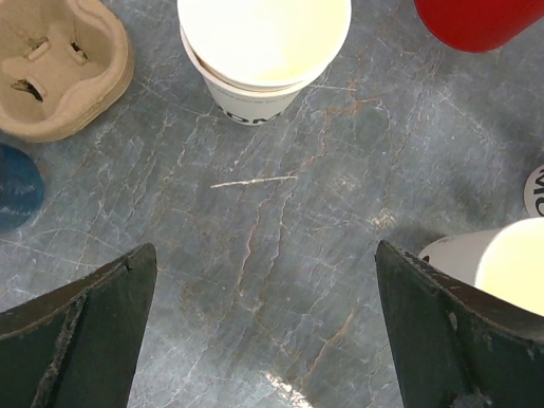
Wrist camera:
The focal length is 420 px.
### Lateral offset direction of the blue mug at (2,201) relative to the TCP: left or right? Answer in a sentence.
With the gripper as reference, the blue mug at (2,201) sits to the left.

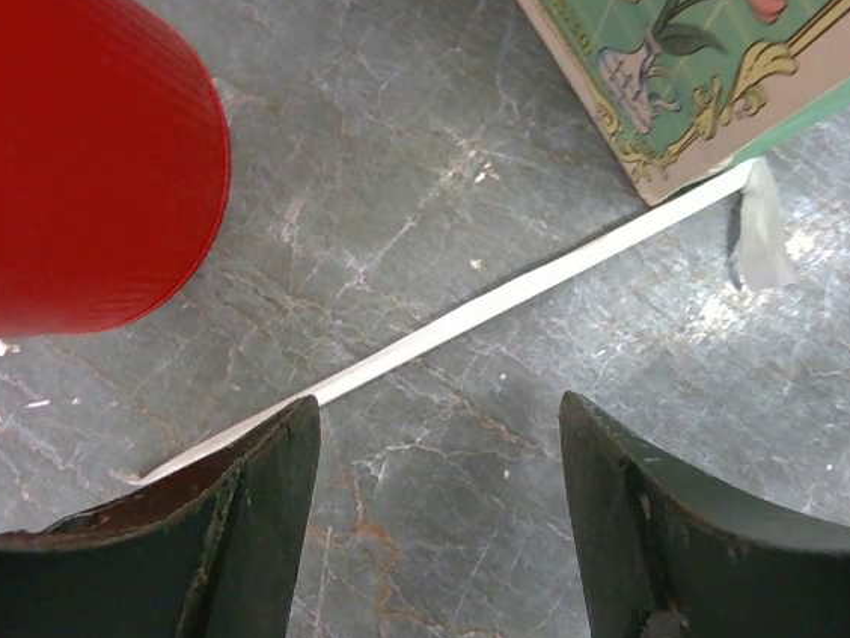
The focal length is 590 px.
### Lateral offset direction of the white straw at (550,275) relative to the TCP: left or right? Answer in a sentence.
With the gripper as reference, the white straw at (550,275) sits to the right.

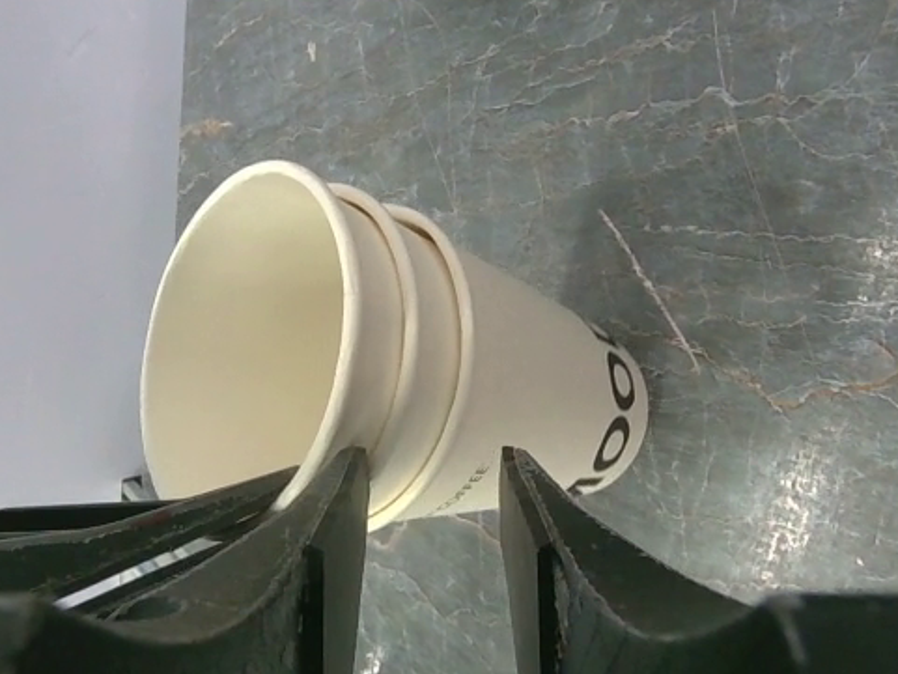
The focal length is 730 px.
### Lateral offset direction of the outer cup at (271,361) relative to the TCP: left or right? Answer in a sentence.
With the gripper as reference, the outer cup at (271,361) sits to the left.

